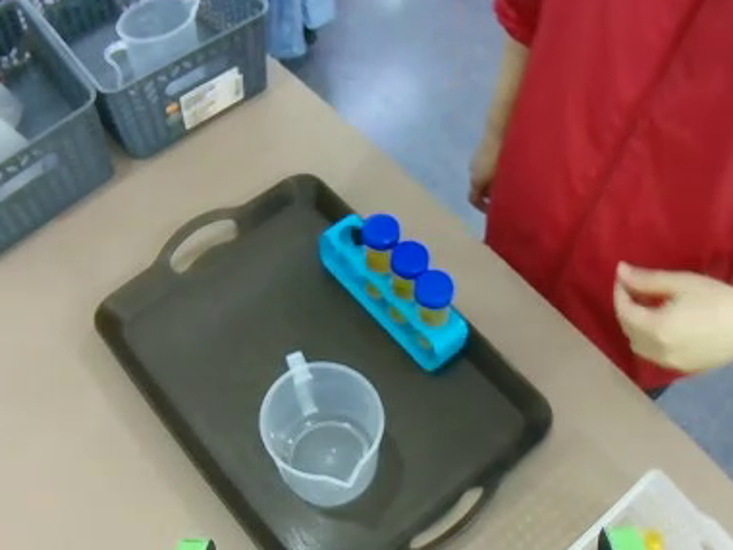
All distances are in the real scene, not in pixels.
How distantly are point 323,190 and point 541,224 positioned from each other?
23.7 centimetres

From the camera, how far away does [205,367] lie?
671 mm

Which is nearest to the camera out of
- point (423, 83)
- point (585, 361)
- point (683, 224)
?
point (683, 224)

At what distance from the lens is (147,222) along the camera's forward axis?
0.772 meters

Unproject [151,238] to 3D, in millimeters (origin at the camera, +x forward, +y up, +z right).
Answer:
(760, 44, -240)

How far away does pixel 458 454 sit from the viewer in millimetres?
624

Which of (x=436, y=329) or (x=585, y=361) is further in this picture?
(x=585, y=361)

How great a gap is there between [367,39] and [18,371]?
1895 mm

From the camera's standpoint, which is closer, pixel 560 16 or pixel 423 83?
pixel 560 16

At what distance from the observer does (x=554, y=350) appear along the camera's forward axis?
68.5cm

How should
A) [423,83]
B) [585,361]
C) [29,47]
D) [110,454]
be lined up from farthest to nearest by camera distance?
[423,83]
[29,47]
[585,361]
[110,454]

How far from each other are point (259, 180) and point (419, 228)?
194 mm

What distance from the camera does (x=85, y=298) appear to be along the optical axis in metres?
0.719

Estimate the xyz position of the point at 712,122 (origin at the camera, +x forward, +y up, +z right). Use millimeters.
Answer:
(515, 130, 279)

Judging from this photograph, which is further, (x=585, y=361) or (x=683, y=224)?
(x=585, y=361)

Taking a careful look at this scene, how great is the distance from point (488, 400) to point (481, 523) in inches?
4.73

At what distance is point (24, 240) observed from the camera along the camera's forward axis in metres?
0.762

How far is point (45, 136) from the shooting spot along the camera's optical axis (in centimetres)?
68.0

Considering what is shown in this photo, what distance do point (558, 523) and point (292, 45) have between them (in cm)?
171.2

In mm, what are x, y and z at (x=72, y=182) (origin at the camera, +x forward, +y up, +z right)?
(757, 112, -338)

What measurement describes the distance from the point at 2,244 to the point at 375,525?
0.526m

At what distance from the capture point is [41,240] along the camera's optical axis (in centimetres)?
76.0

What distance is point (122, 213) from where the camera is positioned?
2.558 feet
